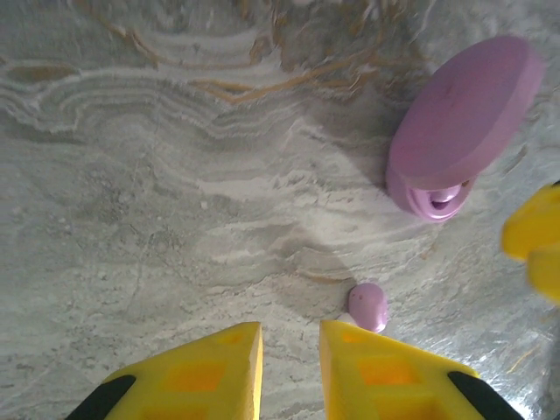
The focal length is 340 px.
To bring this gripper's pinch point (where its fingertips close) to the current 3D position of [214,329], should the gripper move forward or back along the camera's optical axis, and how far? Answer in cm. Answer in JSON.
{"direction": "forward", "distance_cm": 3.0}

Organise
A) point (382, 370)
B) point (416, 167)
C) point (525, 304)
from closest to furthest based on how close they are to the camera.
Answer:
point (382, 370)
point (416, 167)
point (525, 304)

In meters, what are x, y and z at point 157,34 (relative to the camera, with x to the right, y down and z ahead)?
(-0.038, -0.053, 0.103)

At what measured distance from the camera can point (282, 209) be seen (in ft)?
0.423

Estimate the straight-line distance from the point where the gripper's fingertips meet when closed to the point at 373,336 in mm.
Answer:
25

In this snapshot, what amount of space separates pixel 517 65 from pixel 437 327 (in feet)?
0.429

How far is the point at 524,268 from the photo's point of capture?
8.26 inches

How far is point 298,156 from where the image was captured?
0.425ft

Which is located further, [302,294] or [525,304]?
[525,304]

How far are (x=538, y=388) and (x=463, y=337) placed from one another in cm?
10.4

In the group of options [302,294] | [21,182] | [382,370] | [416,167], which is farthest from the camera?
[302,294]

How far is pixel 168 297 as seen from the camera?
0.114 meters

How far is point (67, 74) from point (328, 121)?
8.7 cm

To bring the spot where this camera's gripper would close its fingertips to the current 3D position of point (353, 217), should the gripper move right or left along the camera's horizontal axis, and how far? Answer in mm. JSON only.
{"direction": "right", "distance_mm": 28}

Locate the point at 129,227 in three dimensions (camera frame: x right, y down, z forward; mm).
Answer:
(-48, 5, 106)

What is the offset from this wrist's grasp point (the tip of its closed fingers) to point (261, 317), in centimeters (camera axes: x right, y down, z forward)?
(-1.0, 0.6, 3.8)

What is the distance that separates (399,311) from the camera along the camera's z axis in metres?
0.164

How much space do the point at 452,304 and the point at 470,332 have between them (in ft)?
0.086

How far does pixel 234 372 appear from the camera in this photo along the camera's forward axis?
65 millimetres

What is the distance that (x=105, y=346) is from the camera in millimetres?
107

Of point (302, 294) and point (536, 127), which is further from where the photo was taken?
point (536, 127)

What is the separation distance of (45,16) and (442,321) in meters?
0.204

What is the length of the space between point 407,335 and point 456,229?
0.059 metres

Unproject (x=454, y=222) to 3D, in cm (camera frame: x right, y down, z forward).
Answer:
(8.7, 0.6, 17.4)

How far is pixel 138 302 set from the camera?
0.110 meters

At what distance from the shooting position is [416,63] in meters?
0.150

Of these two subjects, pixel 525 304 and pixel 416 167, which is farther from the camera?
pixel 525 304
